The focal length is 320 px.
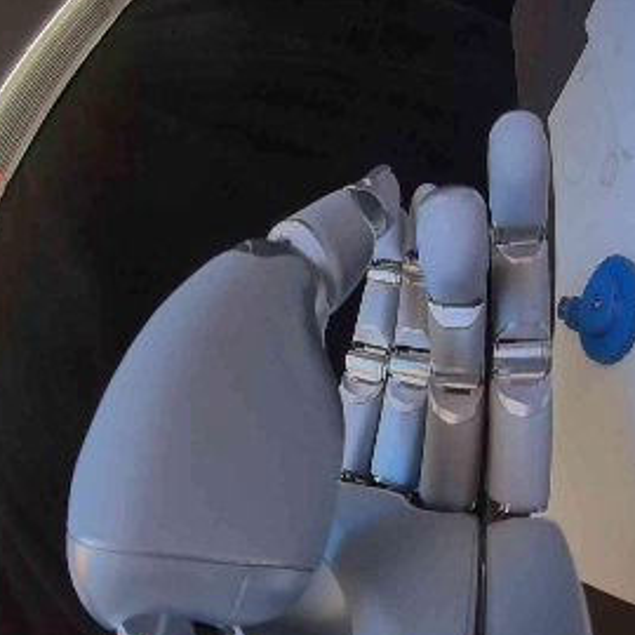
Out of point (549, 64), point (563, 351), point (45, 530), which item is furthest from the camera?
point (45, 530)

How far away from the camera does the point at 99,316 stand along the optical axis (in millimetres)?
693

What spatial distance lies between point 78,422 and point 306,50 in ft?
3.304

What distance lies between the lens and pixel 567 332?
0.226 m

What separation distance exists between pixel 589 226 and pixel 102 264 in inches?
37.57

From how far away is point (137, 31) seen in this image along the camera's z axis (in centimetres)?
103.5

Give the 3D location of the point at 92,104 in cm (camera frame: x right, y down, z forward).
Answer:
(-86.4, -64.7, 94.4)

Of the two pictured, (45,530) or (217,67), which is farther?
(217,67)

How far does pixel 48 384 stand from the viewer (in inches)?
26.32

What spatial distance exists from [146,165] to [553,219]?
0.932 meters

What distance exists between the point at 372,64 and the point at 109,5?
1.390 metres

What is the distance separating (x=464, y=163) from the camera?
64.8 centimetres

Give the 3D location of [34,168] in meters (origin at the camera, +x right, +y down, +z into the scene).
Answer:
(-1.131, -0.462, 0.922)

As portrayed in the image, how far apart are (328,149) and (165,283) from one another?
45.1 centimetres

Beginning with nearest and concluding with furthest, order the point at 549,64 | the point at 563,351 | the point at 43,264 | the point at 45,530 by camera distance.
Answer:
the point at 563,351 < the point at 549,64 < the point at 45,530 < the point at 43,264

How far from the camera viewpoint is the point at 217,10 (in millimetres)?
949

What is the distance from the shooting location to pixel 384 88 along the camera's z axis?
28.78 inches

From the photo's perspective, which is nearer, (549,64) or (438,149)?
(549,64)

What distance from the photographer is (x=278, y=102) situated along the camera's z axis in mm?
771

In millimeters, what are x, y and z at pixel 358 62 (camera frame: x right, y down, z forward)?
(116, -556, 766)

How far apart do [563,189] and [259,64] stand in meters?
0.857

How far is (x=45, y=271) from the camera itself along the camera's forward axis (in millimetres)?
762
